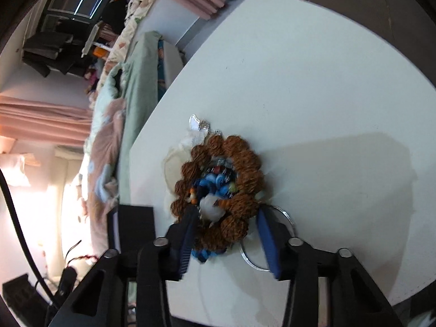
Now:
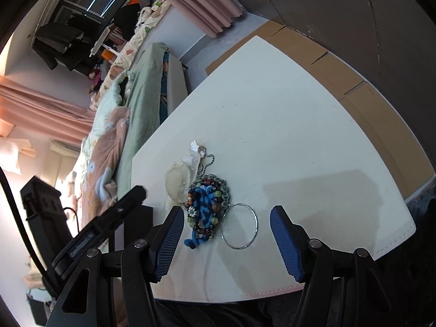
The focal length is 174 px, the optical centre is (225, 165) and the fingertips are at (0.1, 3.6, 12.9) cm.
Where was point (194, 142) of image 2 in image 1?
[192, 117]
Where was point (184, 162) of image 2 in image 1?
[182, 146]
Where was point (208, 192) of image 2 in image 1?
[219, 185]
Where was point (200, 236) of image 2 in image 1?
[212, 247]
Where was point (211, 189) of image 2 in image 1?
[223, 181]
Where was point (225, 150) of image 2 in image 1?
[233, 122]
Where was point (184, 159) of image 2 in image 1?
[182, 141]
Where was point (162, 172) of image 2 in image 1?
[160, 162]
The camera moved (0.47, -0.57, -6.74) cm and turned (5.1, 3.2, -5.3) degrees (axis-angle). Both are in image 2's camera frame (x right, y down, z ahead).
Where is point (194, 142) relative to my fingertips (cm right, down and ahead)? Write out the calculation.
Same point in image 1: (192, 117)
Lens distortion: too large to triangulate
Depth by eye ≈ 25.4 cm
Right of the camera = (x − centre x) × depth / focal length = (194 − 225) × 25.4 / 174 = -4.5 cm
Down from the camera = (y − centre y) × depth / focal length = (142 − 165) × 25.4 / 174 = -3.4 cm
Offset = (right, down, depth) − fingertips = (-4.5, -3.4, 25.4) − (0.1, 3.6, 12.9) = (-4.6, -7.0, 12.5) cm
Would the fingertips close on that exact spot? no
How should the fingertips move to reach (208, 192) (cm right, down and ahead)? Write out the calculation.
Same point in image 1: (219, 185)
Lens distortion: small
With the camera's turn undone = (219, 185) rotated by (-5.1, -3.2, 5.3) degrees = (207, 200)
Disparity in y = 200 − 192 = 8 px, too small to triangulate
Depth by eye ≈ 20.4 cm
Right of the camera = (x − centre x) × depth / focal length = (208 − 225) × 20.4 / 174 = -2.0 cm
Down from the camera = (y − centre y) × depth / focal length = (192 − 165) × 20.4 / 174 = 3.2 cm
Offset = (right, down, depth) − fingertips = (-2.0, 3.2, 20.4) − (0.1, 3.6, 12.9) = (-2.1, -0.4, 7.5) cm
Would the fingertips close on that exact spot? no
